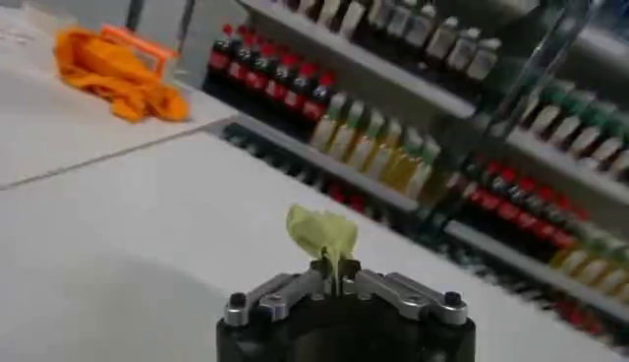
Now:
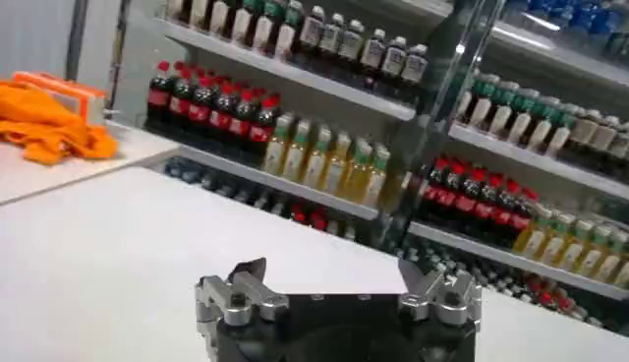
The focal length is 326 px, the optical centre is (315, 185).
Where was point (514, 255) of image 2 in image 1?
[548, 270]
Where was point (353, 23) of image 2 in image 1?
[425, 7]
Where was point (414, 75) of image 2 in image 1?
[481, 71]
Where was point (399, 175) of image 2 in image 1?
[445, 172]
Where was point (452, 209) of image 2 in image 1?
[494, 214]
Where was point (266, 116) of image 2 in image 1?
[322, 93]
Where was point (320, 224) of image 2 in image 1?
[358, 205]
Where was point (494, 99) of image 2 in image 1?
[563, 108]
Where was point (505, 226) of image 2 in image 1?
[545, 240]
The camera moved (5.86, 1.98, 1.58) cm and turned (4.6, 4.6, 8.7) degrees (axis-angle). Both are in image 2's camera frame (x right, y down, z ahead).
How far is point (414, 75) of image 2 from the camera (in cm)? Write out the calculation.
Match in image 1: (481, 71)
Lens distortion: small
With the camera's turn undone = (481, 71) rotated by (-4.6, -4.6, -8.7) degrees = (430, 83)
Shift in x = 430 - 414 = 16 px
Pixels from centre = 430 - 315 = 115 px
Depth = (focal length * move right - pixels from centre * move ahead) / shift = (326 * 5.86 - 115 * 1.58) / 16 = (1910.36 - 181.7) / 16 = 1728.66 / 16 = 108.0 cm
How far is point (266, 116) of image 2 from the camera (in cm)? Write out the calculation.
Match in image 1: (322, 93)
Lens distortion: small
With the camera's turn undone = (322, 93) rotated by (-4.6, -4.6, -8.7) degrees = (284, 122)
Shift in x = 284 - 266 = 18 px
Pixels from centre = 284 - 315 = -31 px
Depth = (focal length * move right - pixels from centre * move ahead) / shift = (326 * 5.86 - (-31) * 1.58) / 18 = (1910.36 - (-48.98)) / 18 = 1959.34 / 18 = 108.9 cm
